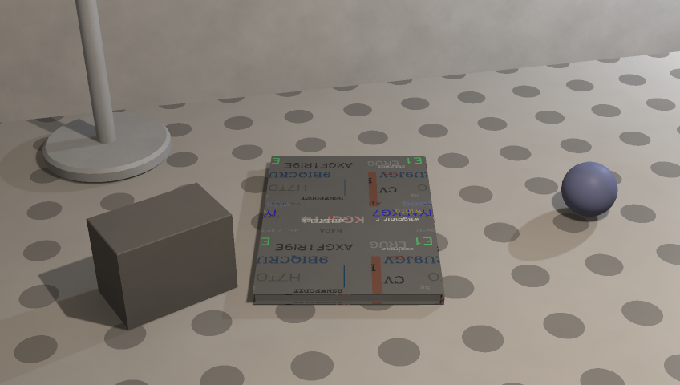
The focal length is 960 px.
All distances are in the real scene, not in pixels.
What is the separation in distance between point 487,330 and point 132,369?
23.2cm

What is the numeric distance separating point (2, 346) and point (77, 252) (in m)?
0.110

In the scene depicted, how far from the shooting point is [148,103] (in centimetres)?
124.6

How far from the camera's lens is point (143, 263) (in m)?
0.620

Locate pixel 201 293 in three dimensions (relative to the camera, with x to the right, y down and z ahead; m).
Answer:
(-0.095, 0.069, 0.660)

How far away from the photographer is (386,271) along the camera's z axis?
0.676 meters

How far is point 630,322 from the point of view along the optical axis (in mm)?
642

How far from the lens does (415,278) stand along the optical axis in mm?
669

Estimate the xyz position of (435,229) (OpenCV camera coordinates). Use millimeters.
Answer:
(72, 28, 723)

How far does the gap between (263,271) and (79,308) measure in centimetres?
12.9

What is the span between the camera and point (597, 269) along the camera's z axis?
2.275 ft

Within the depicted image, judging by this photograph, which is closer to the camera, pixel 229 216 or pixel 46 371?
pixel 46 371

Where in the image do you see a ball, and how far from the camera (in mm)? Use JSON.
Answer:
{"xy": [589, 188], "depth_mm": 726}

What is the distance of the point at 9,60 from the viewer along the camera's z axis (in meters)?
1.175

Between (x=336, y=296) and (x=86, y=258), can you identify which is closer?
(x=336, y=296)

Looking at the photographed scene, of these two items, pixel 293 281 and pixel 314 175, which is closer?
pixel 293 281

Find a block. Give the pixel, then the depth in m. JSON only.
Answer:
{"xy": [163, 253], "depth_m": 0.626}

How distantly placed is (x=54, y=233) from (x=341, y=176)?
232 mm

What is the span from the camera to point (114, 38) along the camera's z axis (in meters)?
1.191
